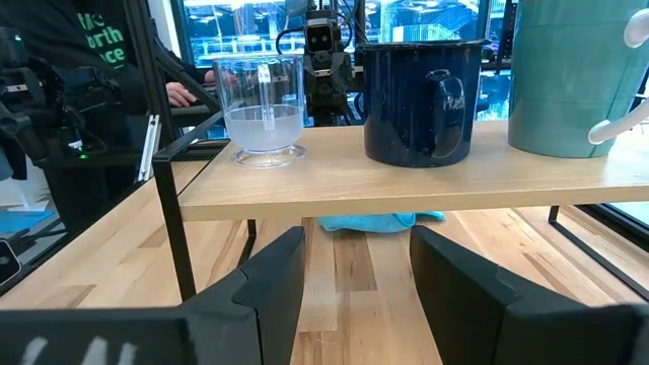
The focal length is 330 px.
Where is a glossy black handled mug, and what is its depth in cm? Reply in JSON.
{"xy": [422, 75], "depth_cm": 22.0}
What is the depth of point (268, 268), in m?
0.074
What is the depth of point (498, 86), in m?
3.218
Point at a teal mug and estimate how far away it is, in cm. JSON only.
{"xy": [580, 57], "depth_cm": 22.9}
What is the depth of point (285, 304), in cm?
7.6
